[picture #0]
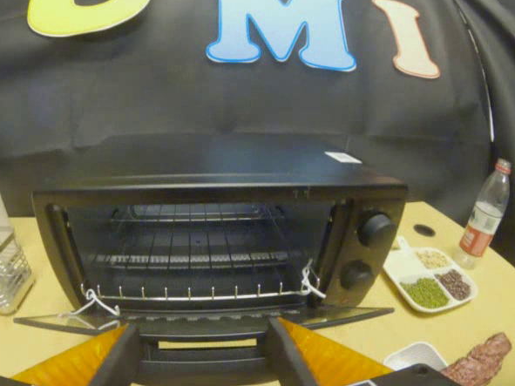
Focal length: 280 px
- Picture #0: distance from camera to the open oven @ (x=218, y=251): 36.7 centimeters.
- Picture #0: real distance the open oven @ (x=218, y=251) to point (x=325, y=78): 48.4 centimeters.
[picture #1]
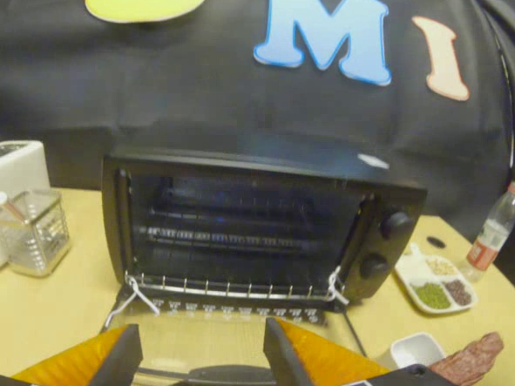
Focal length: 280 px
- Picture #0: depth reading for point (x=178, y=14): 44.8 centimeters.
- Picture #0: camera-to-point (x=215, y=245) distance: 38.0 centimeters.
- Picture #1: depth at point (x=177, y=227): 38.6 centimeters.
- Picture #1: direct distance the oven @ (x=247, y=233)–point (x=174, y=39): 46.9 centimeters.
